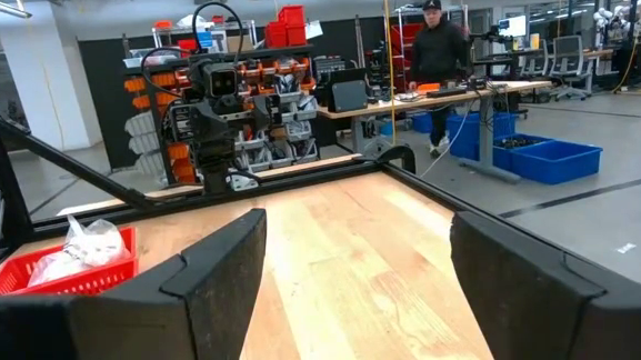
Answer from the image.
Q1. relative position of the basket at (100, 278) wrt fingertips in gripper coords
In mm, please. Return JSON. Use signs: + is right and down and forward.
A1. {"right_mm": -265, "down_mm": 214, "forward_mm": 243}

